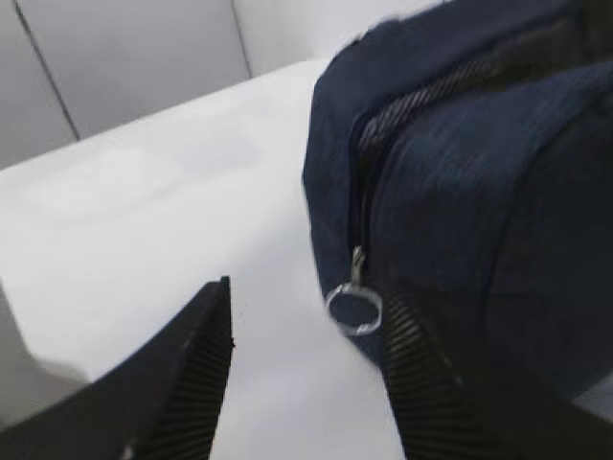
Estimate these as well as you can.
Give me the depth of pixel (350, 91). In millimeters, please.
Around 205mm.
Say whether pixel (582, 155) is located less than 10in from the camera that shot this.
Yes.
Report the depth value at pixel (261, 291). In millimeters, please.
Somewhere near 363mm.
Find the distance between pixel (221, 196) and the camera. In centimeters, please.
Depth: 50.0cm.
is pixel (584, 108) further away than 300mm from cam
No.
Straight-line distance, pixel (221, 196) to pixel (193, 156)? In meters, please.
Roughly 0.124m in a straight line.
